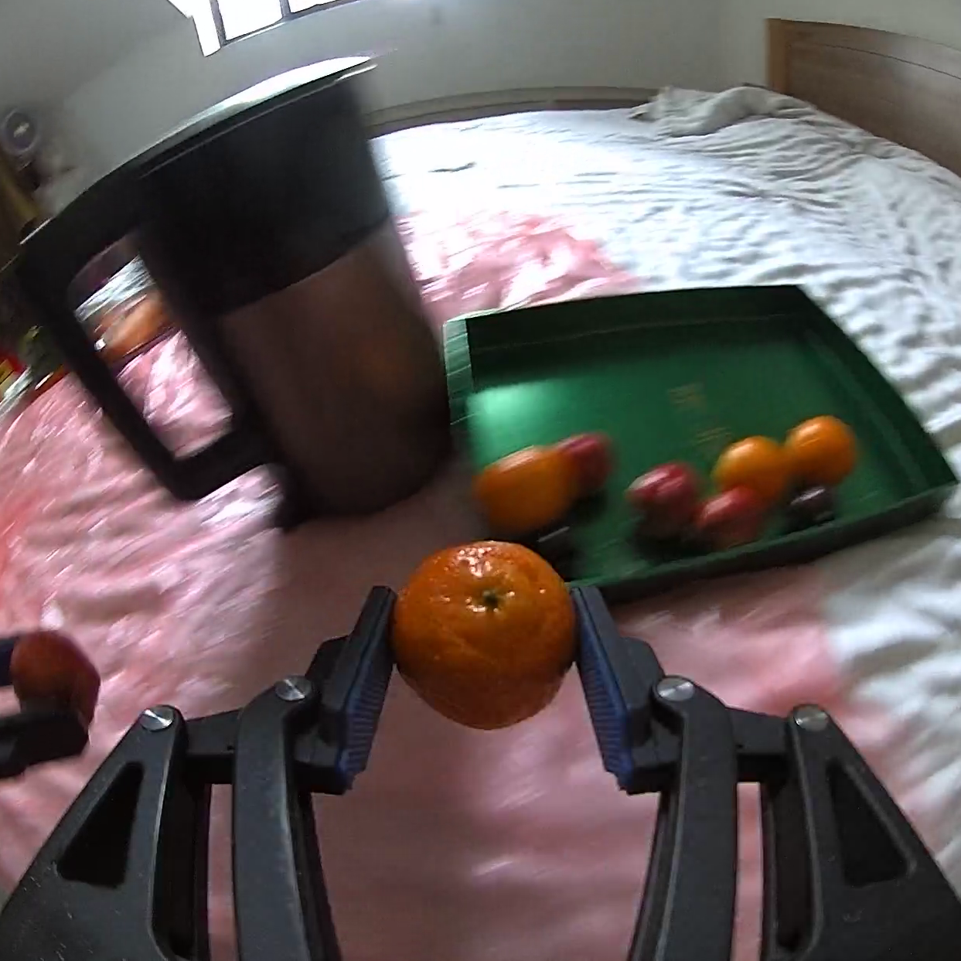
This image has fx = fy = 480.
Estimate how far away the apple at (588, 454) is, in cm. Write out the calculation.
Real span ≈ 3.0 cm
Edge pixels: (579, 434), (603, 486)
Span in pixels = sqrt((603 - 579)^2 + (486 - 434)^2) = 57 px
Distance from the camera = focal length * real span / span in pixels = 480 * 3.0 / 57 = 25.3 cm
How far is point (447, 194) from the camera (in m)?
0.614
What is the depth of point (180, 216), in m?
0.130
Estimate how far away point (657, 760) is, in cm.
6.3
